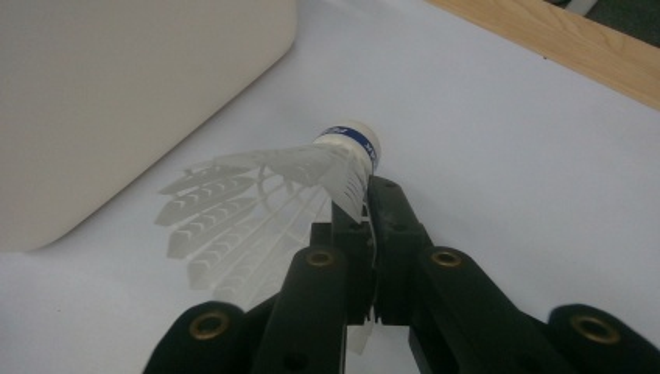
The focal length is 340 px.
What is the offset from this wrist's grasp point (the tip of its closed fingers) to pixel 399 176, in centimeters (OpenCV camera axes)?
(3.6, -1.3, 10.5)

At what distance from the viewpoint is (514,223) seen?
0.663ft

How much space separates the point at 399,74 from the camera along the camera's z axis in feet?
0.837

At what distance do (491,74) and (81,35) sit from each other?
25.2 cm

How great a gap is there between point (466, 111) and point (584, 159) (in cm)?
8.1

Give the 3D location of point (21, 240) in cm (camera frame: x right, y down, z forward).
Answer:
(-16.2, 2.8, 17.6)

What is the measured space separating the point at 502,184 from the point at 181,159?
8.21 inches

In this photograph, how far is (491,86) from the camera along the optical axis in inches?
9.78

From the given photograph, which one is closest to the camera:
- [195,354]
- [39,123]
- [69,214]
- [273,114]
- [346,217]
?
[195,354]

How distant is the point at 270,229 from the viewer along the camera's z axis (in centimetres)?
15.8

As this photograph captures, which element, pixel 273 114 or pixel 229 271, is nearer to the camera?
pixel 229 271

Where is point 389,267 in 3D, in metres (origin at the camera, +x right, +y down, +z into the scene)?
(0.013, 0.018, 0.074)

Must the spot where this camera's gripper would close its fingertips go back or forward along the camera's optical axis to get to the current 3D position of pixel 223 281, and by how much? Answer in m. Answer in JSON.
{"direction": "forward", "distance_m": 0.045}

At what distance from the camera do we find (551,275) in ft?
0.618

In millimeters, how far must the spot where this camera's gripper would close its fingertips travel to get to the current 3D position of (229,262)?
77

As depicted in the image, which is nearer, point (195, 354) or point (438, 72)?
point (195, 354)

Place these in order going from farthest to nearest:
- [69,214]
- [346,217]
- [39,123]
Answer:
[69,214], [39,123], [346,217]

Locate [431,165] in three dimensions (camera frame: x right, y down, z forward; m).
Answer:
(0.067, -0.013, 0.220)

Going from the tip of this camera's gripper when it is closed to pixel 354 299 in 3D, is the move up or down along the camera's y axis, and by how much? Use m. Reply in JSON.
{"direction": "down", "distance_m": 0.020}

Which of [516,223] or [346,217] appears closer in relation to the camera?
[346,217]

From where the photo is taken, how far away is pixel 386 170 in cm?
21.9

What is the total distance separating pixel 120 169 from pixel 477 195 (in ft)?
0.700

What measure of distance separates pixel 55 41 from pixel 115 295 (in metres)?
0.131

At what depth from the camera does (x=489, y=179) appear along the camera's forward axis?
0.215 m

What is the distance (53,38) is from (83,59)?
0.013 meters

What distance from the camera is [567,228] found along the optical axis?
20.0cm

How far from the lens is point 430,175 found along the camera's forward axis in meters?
0.217
